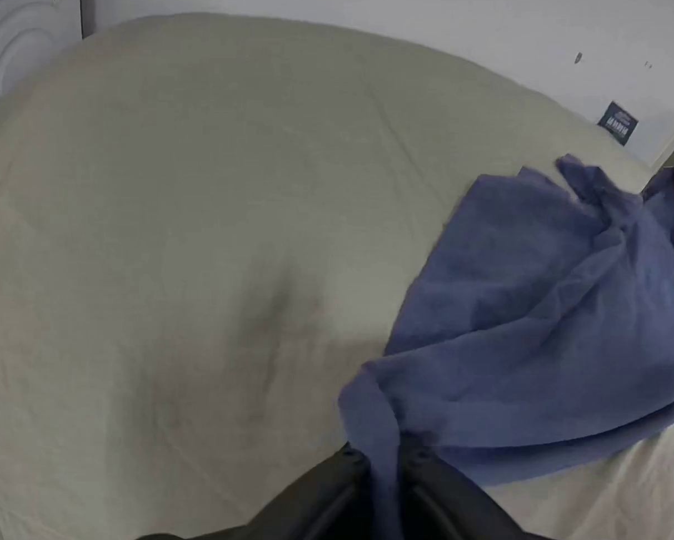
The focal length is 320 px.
distance camera to the spot at pixel column 174, row 530: 0.100 m
distance camera to the spot at pixel column 219, row 392: 0.143 m
distance camera to the spot at pixel column 390, row 243: 0.213 m
distance camera to the spot at pixel column 479, row 89: 0.529 m
distance camera to the spot at pixel column 567, row 356: 0.163 m
distance camera to the spot at pixel column 234, row 244: 0.193 m
depth reading for the spot at pixel column 404, row 347: 0.166 m
distance from the spot at pixel column 567, row 356 to the spot at pixel column 234, row 244: 0.228 m
